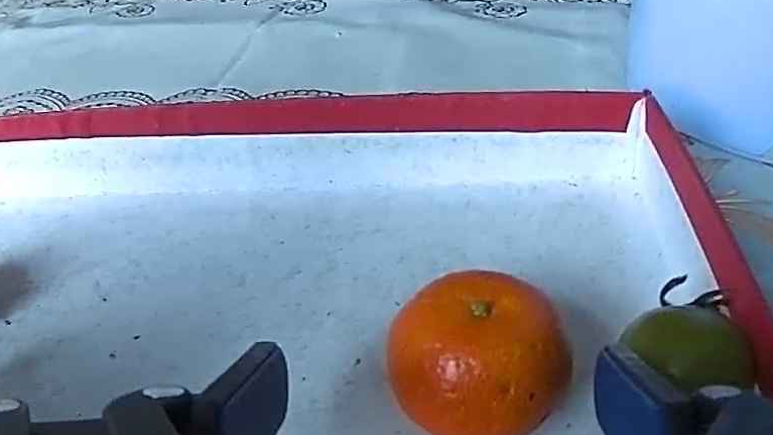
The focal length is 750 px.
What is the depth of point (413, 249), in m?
0.239
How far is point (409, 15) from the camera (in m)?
0.425
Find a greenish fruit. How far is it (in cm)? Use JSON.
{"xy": [695, 347], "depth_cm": 14.6}
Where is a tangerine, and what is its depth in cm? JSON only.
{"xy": [477, 352], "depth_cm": 16.0}
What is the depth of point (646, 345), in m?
0.153
